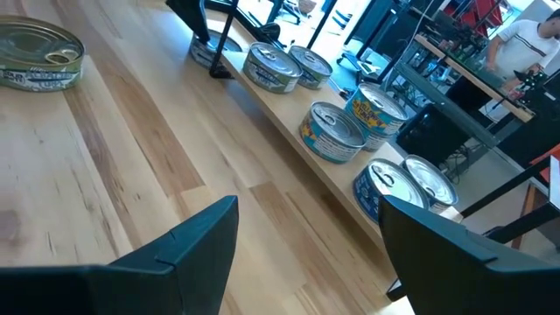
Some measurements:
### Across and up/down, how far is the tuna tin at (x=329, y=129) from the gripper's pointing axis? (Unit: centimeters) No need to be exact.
The sideways and vertical offset from the gripper's axis to the tuna tin at (x=329, y=129) is 4 centimeters to the right and 3 centimeters down.

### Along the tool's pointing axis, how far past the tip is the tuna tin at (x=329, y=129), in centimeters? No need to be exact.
24 centimeters from the fingertips.

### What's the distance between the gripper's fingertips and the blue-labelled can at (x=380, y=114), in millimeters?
The fingertips are 312 millimeters from the blue-labelled can at (x=380, y=114).

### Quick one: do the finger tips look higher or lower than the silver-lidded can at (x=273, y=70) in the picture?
In the picture, the finger tips appear lower than the silver-lidded can at (x=273, y=70).

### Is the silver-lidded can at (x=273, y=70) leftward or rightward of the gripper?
It's left for the silver-lidded can at (x=273, y=70).

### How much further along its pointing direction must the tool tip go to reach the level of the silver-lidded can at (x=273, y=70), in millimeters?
About 315 millimeters, forward only.

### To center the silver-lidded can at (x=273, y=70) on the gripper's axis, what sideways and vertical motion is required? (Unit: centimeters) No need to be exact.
The alignment correction needed for the silver-lidded can at (x=273, y=70) in gripper coordinates is 3 centimeters to the left and 3 centimeters up.

